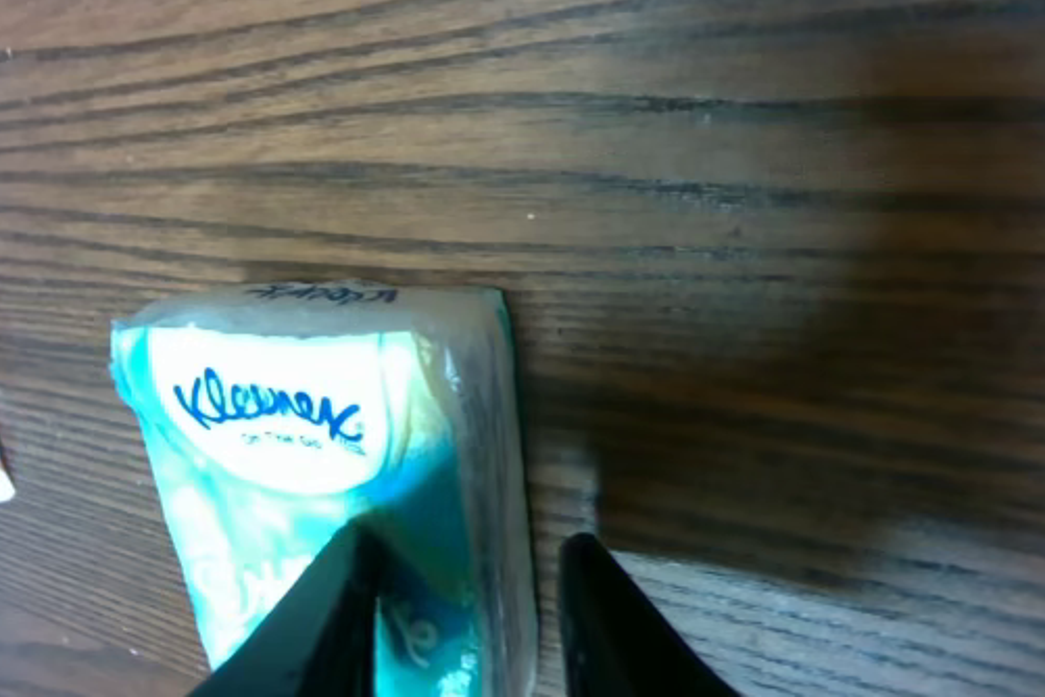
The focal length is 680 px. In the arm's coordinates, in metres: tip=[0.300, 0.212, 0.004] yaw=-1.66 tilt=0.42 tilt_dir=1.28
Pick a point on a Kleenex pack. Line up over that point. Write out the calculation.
Kleenex pack: at (318, 470)
Going straight down, the gripper lands at: (487, 566)
Error right in the picture ≈ -0.020 m
Error up in the picture ≈ 0.015 m
Picture right, in the arm's axes = (cos(yaw), sin(yaw)) = (cos(-1.66), sin(-1.66)) = (-0.089, -0.996)
Picture up, in the arm's axes = (-sin(yaw), cos(yaw)) = (0.996, -0.089)
Move = error right × picture right + error up × picture up = -0.020 × (-0.089, -0.996) + 0.015 × (0.996, -0.089) = (0.017, 0.019) m
New position = tip + move = (0.300, 0.212) + (0.017, 0.019) = (0.317, 0.231) m
Length of the move = √(0.017² + 0.019²) = 0.025 m
Lined up before the move (within 0.02 m)? 0.025 ≥ 0.02, so no
